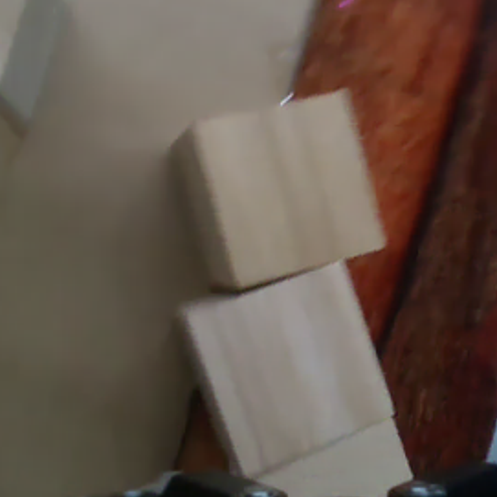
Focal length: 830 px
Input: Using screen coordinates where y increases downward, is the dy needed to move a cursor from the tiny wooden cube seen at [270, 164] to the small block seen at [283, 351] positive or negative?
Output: Positive
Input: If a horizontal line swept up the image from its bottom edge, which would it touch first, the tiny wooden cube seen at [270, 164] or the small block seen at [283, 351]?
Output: The small block
